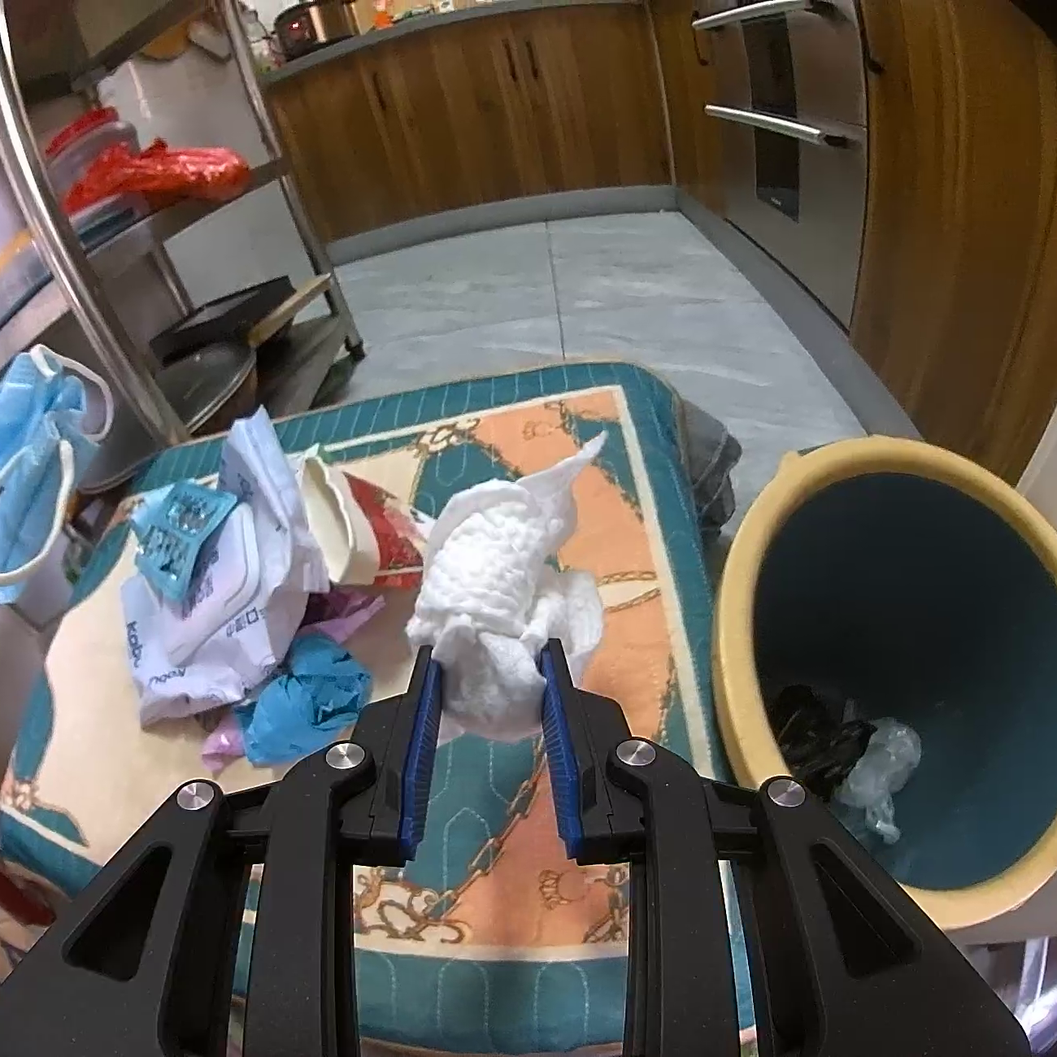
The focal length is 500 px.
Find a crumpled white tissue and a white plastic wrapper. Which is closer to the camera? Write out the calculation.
Crumpled white tissue: at (501, 562), depth ≈ 12.1 cm
White plastic wrapper: at (224, 602), depth ≈ 22.5 cm
Comparison: 12.1 < 22.5
Answer: crumpled white tissue
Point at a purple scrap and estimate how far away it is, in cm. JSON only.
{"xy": [338, 606], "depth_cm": 23.7}
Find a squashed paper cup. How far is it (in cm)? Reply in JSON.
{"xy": [363, 529], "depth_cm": 22.3}
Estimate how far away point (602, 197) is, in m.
1.300
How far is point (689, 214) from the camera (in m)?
1.191
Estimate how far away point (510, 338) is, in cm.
89.9
